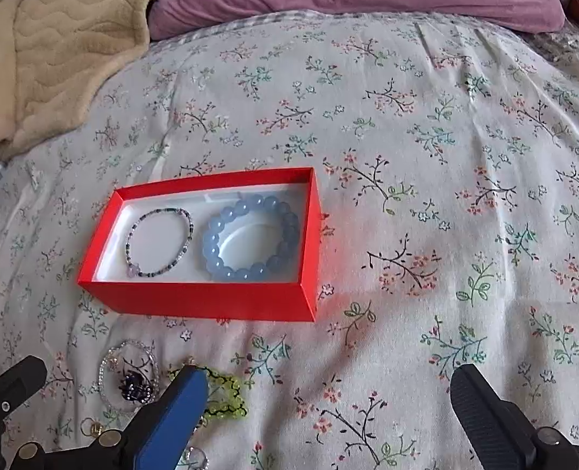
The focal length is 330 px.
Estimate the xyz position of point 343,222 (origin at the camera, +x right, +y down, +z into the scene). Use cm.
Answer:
(4.2, -1.1, 26.2)

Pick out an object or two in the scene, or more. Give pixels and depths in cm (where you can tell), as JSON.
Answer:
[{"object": "small ring", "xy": [197, 459]}, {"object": "beige blanket", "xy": [50, 50]}, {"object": "red box", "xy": [201, 298], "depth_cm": 21.0}, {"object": "green bracelet", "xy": [230, 393]}]

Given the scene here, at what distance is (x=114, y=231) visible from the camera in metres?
0.260

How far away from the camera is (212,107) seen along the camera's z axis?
374 millimetres

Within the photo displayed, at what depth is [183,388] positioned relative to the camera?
9.3 cm

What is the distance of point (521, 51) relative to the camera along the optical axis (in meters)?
0.328

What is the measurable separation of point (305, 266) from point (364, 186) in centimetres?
11.5

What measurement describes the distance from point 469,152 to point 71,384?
420mm

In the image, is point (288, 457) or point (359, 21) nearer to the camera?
point (288, 457)

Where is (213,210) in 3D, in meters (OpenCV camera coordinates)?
(-0.059, -0.019, 0.252)

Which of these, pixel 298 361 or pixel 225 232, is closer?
pixel 298 361

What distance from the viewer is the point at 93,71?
19.34 inches

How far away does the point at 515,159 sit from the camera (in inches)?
9.92

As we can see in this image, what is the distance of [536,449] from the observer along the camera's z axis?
0.162 ft

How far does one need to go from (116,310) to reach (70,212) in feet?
0.615

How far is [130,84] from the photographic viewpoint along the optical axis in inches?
17.54

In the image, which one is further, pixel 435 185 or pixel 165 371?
pixel 435 185

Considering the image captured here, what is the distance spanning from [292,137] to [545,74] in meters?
0.342
